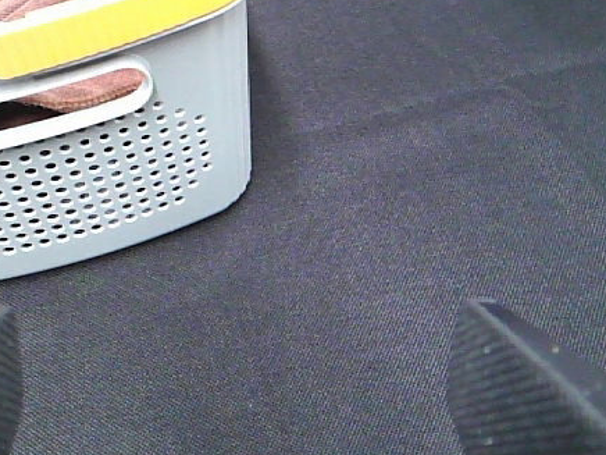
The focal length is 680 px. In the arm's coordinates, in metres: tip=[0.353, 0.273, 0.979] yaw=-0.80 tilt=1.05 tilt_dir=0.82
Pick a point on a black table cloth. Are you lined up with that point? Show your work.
Black table cloth: at (417, 145)
Where the gripper would land, going straight down: below the picture
Offset right in the picture ~ 0.112 m
Offset up in the picture ~ 0.262 m
Picture right, in the arm's axes = (cos(yaw), sin(yaw)) = (cos(-0.80), sin(-0.80)) = (0.697, -0.717)
Picture up, in the arm's axes = (-sin(yaw), cos(yaw)) = (0.717, 0.697)
Move = offset right * picture right + offset up * picture up = 0.112 * (0.697, -0.717) + 0.262 * (0.717, 0.697) = (0.266, 0.102) m
Target = tip + move = (0.353, 0.273) + (0.266, 0.102) = (0.619, 0.375) m
Length of the move = sqrt(0.266**2 + 0.102**2) = 0.285 m
Lined up (within 0.02 m)? 0.285 >= 0.02, so no
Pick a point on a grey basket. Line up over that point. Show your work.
Grey basket: at (68, 189)
Where the gripper would land, going straight down: below the picture
Offset right in the picture ~ -0.100 m
Offset up in the picture ~ 0.175 m
Picture right, in the arm's axes = (cos(yaw), sin(yaw)) = (cos(-0.80), sin(-0.80)) = (0.697, -0.717)
Picture up, in the arm's axes = (-sin(yaw), cos(yaw)) = (0.717, 0.697)
Move = offset right * picture right + offset up * picture up = -0.100 * (0.697, -0.717) + 0.175 * (0.717, 0.697) = (0.056, 0.194) m
Target = tip + move = (0.353, 0.273) + (0.056, 0.194) = (0.409, 0.467) m
Length of the move = sqrt(0.056**2 + 0.194**2) = 0.202 m
Already lined up (within 0.02 m)? 0.202 >= 0.02, so no
